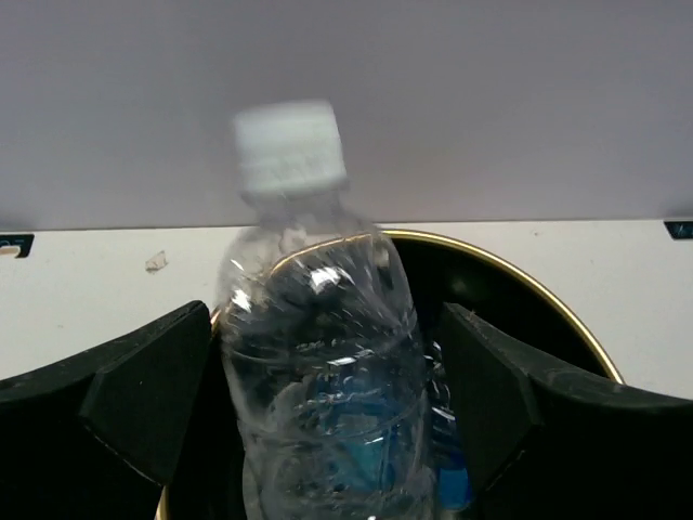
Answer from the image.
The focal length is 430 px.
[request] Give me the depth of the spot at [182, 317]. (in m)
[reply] ~0.124m
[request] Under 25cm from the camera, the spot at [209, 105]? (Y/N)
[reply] N
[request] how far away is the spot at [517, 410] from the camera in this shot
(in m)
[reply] ~0.084m
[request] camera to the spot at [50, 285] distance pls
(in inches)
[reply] ~19.5in
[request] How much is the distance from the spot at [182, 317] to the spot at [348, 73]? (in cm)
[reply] ~31.6cm
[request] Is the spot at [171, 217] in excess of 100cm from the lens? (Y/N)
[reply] N
